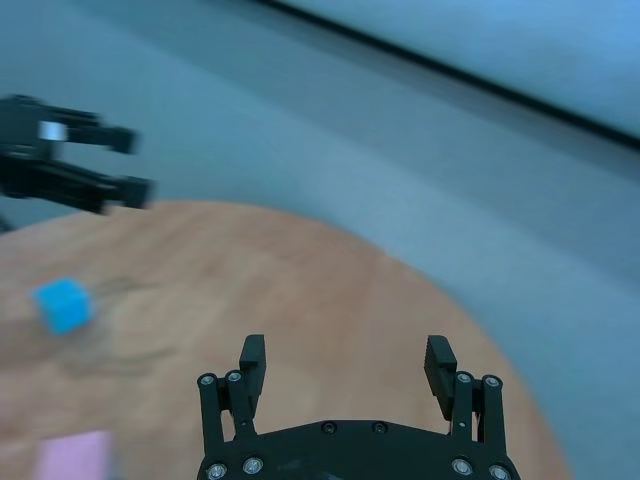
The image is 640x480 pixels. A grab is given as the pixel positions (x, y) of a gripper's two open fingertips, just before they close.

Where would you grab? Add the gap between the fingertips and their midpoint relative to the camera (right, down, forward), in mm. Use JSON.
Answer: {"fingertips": [[45, 352], [88, 284]], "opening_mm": 79, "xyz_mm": [-217, 63, 338]}

